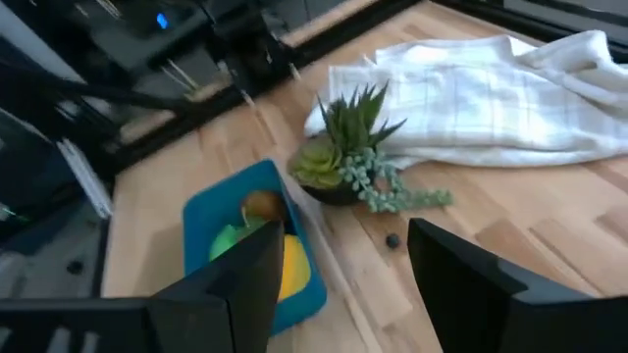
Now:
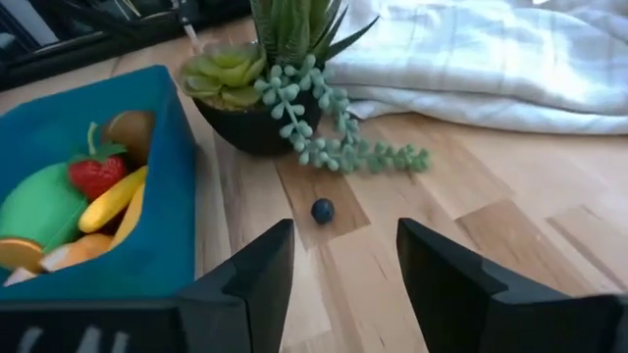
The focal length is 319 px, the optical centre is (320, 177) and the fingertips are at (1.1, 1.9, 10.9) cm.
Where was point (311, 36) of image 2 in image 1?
[367, 132]
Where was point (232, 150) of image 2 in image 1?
[318, 203]
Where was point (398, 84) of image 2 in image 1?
[424, 144]
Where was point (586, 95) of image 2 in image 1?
[549, 139]
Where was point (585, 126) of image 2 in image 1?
[551, 160]
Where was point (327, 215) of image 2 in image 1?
[396, 243]
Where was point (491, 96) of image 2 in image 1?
[487, 146]
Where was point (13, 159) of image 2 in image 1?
[198, 235]
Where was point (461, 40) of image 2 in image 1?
[462, 104]
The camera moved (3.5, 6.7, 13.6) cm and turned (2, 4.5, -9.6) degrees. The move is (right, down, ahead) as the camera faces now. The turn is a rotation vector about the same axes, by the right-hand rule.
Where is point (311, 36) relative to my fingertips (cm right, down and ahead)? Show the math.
In image 1: (367, 132)
Lens distortion: small
With the camera's turn undone = (367, 132) rotated by (-2, -4.5, 9.6) degrees = (347, 150)
Shift in y = 150 - 36 = 114 px
Pixels from centre = 150 - 177 = -27 px
Depth = (focal length * move down - pixels from centre * move ahead) / shift = (319 * 6.7 - (-27) * 13.6) / 114 = (2137.3 - (-367.2)) / 114 = 2504.5 / 114 = 22.0 cm
Right of the camera = (x - centre x) * depth / focal length = (311 - 320) * 22.0 / 319 = -0.6 cm
Down from the camera = (y - centre y) * depth / focal length = (36 - 177) * 22.0 / 319 = -9.7 cm
From the fingertips = (right, down, depth) - fingertips = (-0.6, -9.7, 22.0) - (1.1, 1.9, 10.9) = (-1.7, -11.6, 11.1) cm
Would closing now pinch that exact spot? no
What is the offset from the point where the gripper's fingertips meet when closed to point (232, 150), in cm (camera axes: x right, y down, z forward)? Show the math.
In image 1: (318, 203)
Lens distortion: small
With the camera's turn undone = (318, 203) rotated by (-2, -4.5, 9.6) degrees = (288, 212)
Shift in y = 212 - 150 = 62 px
Pixels from centre = 212 - 177 = 35 px
Depth = (focal length * move down - pixels from centre * move ahead) / shift = (319 * 6.7 - 35 * 13.6) / 62 = (2137.3 - 476) / 62 = 1661.3 / 62 = 26.8 cm
Right of the camera = (x - centre x) * depth / focal length = (232 - 320) * 26.8 / 319 = -7.4 cm
Down from the camera = (y - centre y) * depth / focal length = (150 - 177) * 26.8 / 319 = -2.3 cm
From the fingertips = (right, down, depth) - fingertips = (-7.4, -2.3, 26.8) - (1.1, 1.9, 10.9) = (-8.5, -4.2, 15.9) cm
Would closing now pinch that exact spot? no
